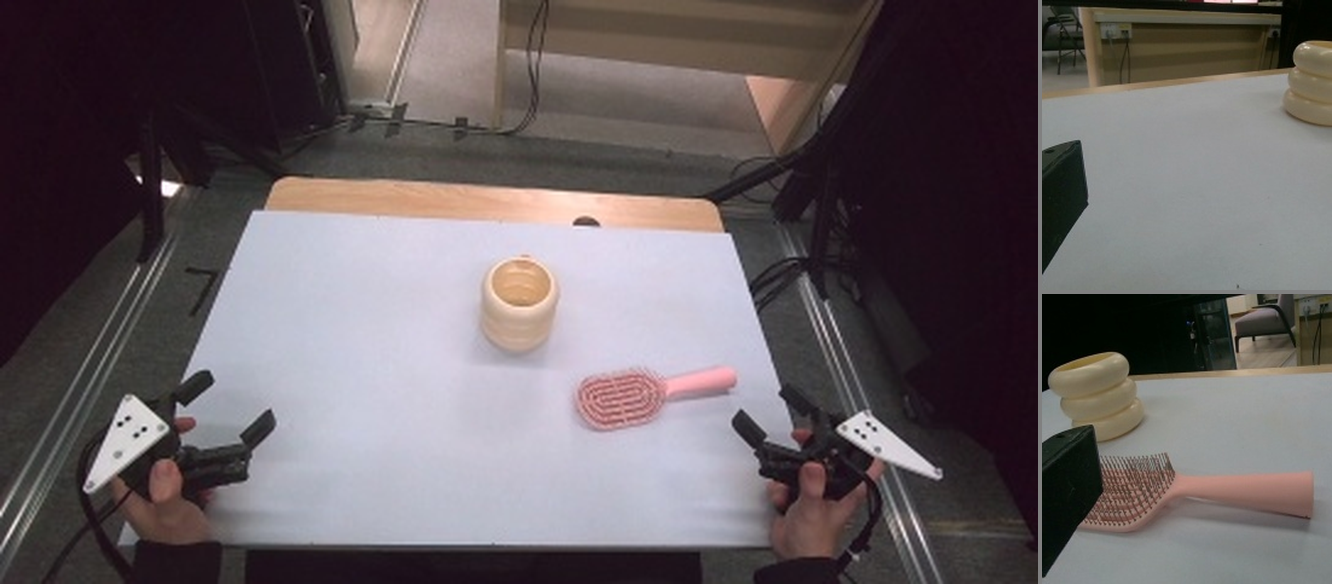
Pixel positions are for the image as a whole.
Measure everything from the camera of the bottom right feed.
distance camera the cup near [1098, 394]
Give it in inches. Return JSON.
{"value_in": 12.7}

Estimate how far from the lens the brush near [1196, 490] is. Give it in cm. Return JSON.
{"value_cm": 19.9}

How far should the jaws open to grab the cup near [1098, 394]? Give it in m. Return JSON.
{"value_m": 0.097}

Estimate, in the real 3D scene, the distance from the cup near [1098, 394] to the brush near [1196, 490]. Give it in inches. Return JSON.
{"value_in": 7.9}

